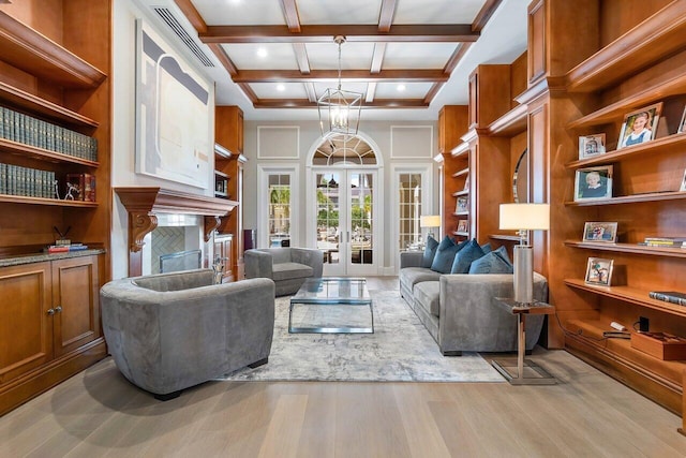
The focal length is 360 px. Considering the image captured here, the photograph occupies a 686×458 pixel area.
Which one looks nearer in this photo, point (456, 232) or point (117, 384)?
point (117, 384)

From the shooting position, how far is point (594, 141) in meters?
3.00

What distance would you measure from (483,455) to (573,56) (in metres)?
3.23

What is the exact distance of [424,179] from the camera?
7496 mm

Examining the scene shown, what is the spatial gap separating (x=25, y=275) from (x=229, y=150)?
15.3ft

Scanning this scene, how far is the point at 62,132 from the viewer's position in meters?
2.79

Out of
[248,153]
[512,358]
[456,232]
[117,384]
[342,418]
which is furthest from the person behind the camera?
[248,153]

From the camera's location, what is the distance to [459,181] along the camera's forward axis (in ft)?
21.4

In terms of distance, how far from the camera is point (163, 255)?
169 inches

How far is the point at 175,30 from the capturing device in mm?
4008

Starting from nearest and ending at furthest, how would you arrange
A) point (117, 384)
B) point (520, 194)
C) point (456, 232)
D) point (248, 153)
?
point (117, 384)
point (520, 194)
point (456, 232)
point (248, 153)

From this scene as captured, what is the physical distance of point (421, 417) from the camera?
2.15 meters

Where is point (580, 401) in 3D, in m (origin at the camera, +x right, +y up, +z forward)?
(1.54, -1.12, 2.33)

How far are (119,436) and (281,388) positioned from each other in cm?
96

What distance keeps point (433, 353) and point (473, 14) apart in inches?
142

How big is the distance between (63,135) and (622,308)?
472 cm

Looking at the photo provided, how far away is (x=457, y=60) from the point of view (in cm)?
482

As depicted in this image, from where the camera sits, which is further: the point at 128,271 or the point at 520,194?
the point at 520,194

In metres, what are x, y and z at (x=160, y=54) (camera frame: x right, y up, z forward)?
(-1.96, 1.87, 3.83)

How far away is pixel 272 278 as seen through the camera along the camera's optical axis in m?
5.24

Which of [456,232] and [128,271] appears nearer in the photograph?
[128,271]

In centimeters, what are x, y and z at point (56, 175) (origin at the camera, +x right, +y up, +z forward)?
(-242, 45, 303)

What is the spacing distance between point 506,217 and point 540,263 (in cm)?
89
